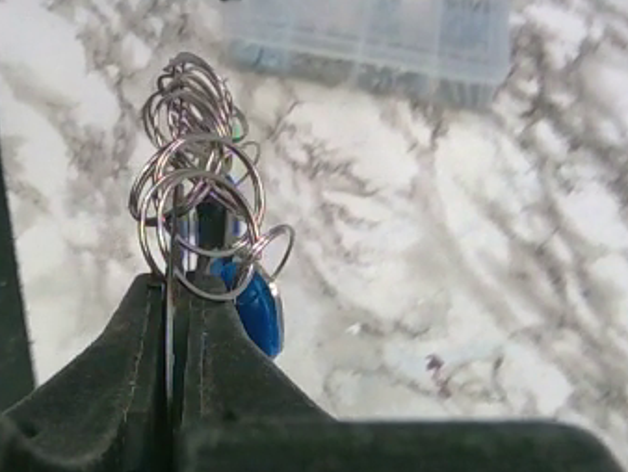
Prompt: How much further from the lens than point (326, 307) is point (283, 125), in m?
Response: About 0.085m further away.

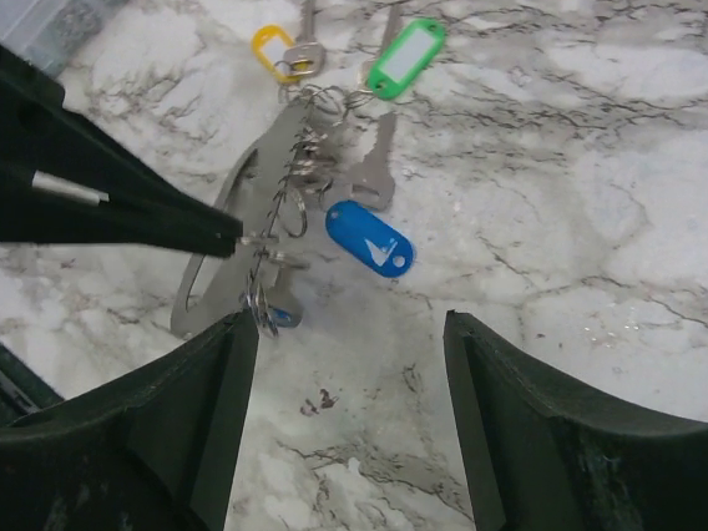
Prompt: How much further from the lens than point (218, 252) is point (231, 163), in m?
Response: About 0.111m further away.

